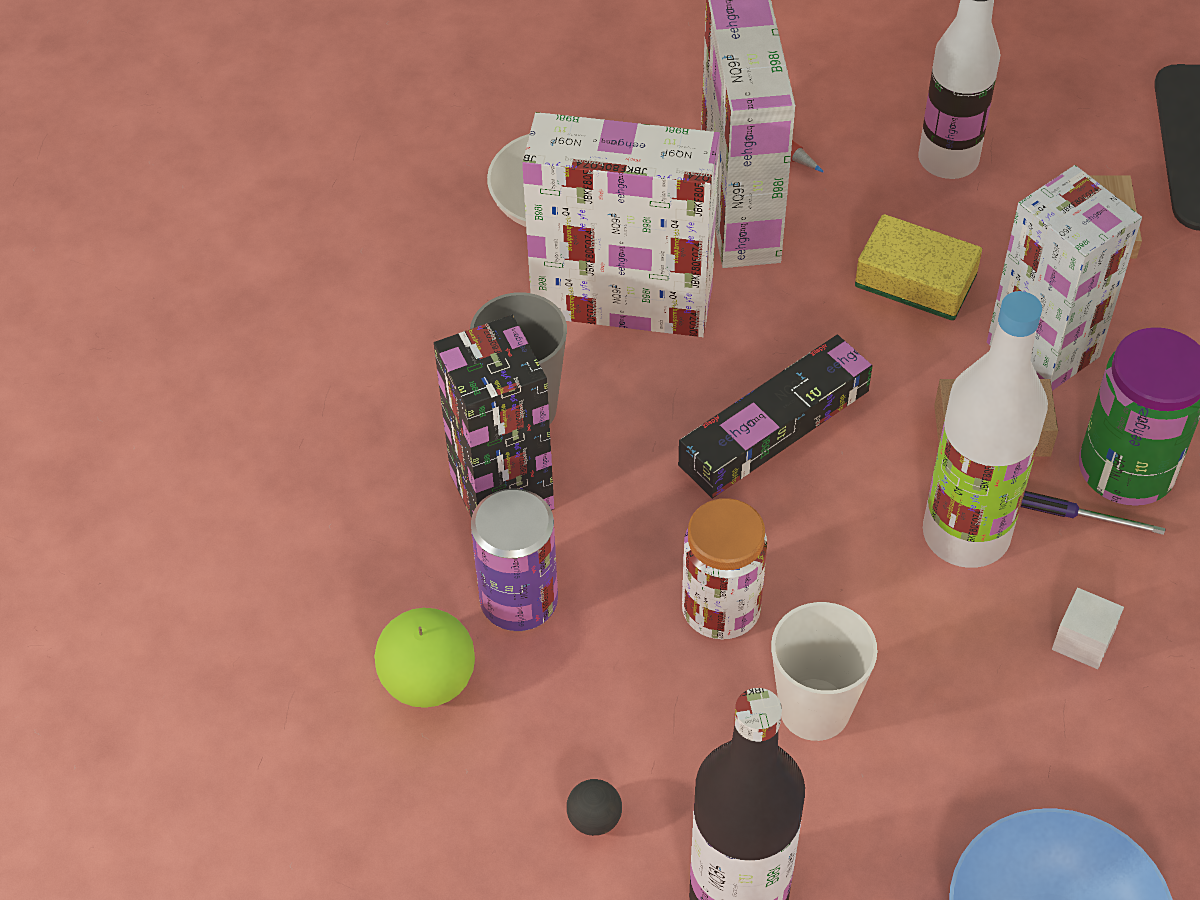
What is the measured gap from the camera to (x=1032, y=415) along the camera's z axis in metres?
1.567

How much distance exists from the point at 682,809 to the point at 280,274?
2.181 feet

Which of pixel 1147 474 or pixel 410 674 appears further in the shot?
pixel 1147 474

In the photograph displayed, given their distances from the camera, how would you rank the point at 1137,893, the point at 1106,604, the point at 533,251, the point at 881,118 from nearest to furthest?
the point at 1137,893, the point at 1106,604, the point at 533,251, the point at 881,118

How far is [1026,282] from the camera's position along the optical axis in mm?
1759

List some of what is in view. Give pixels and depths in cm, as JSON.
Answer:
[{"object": "bottle", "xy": [988, 443], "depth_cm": 157.7}, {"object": "box", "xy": [622, 221], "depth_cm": 175.8}]

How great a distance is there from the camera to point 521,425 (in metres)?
1.643

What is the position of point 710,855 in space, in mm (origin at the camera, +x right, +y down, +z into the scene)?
(78, 285, 1428)

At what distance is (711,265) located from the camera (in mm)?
1851

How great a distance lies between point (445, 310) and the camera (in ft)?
6.209

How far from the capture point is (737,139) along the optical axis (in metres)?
1.778

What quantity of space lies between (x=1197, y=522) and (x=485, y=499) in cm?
61.8

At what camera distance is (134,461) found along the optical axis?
1797 mm

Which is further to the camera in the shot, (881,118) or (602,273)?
(881,118)

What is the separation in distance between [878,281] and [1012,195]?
7.44 inches

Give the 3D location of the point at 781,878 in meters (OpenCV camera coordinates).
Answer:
(0.130, 0.308, 1.457)

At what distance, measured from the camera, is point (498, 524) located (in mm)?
1607

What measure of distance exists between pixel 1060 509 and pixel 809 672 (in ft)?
0.902
